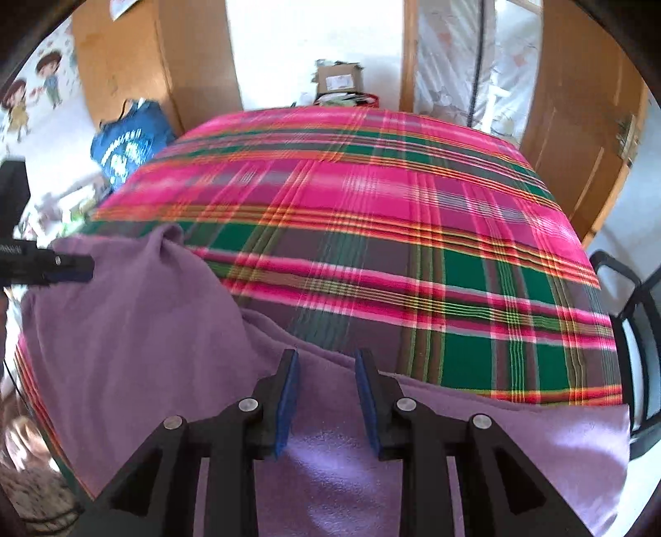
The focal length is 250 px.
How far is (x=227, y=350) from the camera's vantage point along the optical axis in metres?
0.125

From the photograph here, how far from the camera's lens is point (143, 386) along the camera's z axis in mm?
113

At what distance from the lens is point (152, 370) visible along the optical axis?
0.118 meters

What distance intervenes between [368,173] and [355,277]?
0.155m

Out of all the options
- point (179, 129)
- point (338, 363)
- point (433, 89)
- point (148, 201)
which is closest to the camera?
point (338, 363)

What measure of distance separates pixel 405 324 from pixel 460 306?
4.5 cm

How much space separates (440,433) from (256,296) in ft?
0.487

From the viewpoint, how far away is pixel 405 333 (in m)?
0.155

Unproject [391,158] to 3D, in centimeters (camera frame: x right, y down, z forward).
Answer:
(8.2, -17.4, 29.5)

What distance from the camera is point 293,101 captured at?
115.9 centimetres

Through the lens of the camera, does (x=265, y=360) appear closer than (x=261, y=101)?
Yes

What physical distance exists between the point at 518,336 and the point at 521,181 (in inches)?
11.30

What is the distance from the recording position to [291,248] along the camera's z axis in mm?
203

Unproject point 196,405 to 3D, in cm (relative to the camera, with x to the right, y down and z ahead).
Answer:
(-6.8, 5.9, 11.0)

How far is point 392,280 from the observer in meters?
0.180

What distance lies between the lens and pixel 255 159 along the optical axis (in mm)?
311

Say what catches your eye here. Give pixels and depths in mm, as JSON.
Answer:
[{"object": "cardboard box", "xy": [338, 78], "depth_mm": 906}, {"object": "purple garment", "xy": [144, 330], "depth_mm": 131}]

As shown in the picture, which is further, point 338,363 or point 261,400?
point 338,363
